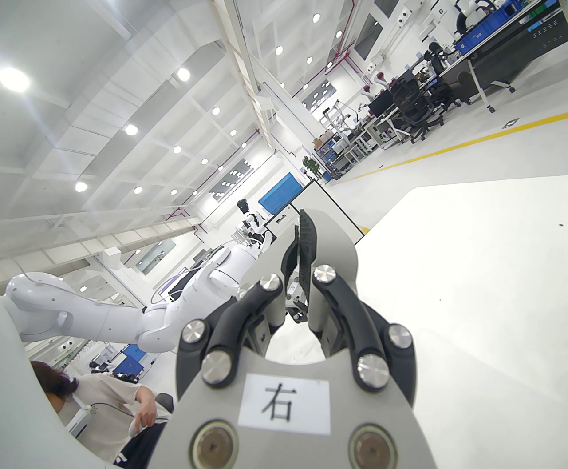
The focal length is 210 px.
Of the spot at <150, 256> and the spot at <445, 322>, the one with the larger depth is the spot at <150, 256>.
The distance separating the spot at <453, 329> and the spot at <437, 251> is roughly 6.1 inches.
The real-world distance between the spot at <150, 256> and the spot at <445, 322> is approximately 279.5 inches.
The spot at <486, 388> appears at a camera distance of 6.8 inches.
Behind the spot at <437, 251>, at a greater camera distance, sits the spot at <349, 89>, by 223.3 inches.
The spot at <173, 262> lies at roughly 238.1 inches from the camera.
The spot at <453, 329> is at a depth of 9.4 inches.
